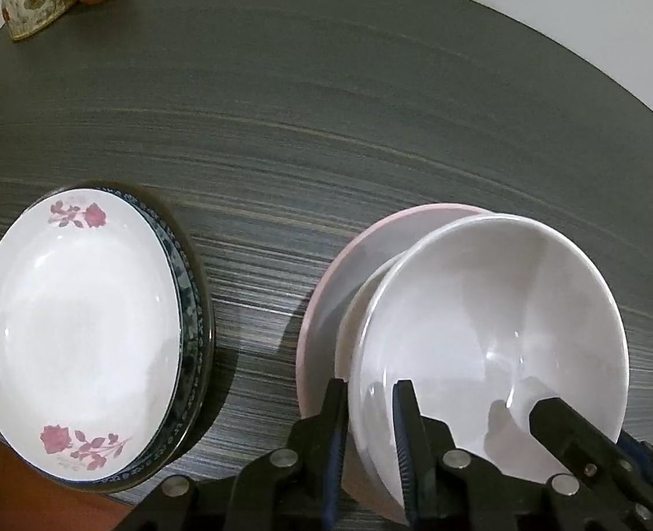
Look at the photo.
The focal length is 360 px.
quick q: point (95, 97) under 10 centimeters from the cam? Answer: no
what is distance of point (458, 11) to the camera
Use centimeters. Digits only. Answer: 35.3
How far is point (346, 180) from point (549, 272) in centimeters? Digits only. Answer: 15.1
